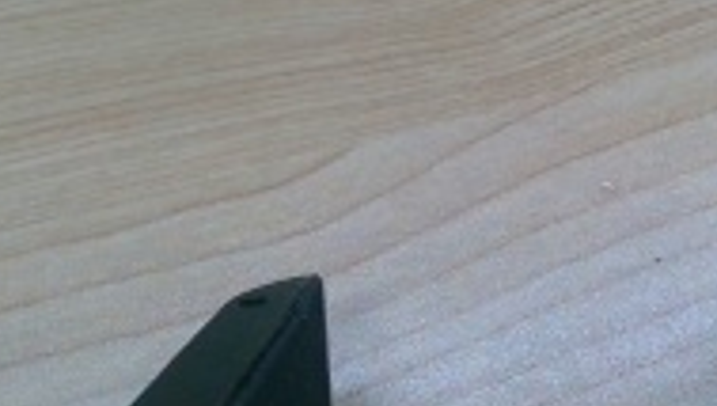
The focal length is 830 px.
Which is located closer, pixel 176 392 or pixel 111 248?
pixel 176 392

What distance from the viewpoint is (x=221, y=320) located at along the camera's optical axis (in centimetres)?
8.5

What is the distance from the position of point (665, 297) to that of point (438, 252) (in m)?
0.034

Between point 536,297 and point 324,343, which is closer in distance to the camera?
point 324,343

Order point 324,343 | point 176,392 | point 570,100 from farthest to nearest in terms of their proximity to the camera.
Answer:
point 570,100, point 324,343, point 176,392

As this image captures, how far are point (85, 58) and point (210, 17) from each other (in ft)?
0.073

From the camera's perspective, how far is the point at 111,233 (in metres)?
0.132

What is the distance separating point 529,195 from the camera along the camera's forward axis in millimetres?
126

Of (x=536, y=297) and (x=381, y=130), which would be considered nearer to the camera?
(x=536, y=297)

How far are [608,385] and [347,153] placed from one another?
2.20 inches

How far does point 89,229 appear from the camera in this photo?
0.133m

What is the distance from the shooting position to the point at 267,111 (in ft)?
0.468

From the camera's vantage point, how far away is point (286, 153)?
137 mm

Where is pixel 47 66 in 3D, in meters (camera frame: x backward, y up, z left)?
(-0.155, 0.023, 0.052)

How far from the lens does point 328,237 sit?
0.127 meters

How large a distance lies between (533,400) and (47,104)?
9.5cm

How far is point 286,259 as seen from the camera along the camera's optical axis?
0.125 meters

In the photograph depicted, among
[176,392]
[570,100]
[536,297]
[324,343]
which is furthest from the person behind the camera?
[570,100]

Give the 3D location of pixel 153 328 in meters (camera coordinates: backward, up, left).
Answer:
(-0.122, -0.018, 0.028)

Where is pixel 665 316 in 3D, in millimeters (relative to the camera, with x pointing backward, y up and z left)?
(-111, -16, -43)

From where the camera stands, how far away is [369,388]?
11.2 cm

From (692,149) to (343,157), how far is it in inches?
2.20

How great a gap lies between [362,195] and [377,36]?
3.4cm
